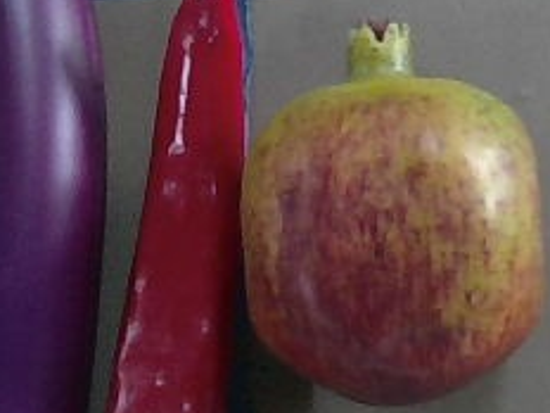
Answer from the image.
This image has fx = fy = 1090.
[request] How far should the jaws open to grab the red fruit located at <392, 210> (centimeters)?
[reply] 6.5 cm
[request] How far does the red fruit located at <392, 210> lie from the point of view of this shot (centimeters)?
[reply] 20.3 cm
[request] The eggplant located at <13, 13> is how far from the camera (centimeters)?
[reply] 24.7 cm
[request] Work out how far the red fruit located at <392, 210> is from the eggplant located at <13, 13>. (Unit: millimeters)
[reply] 103 mm
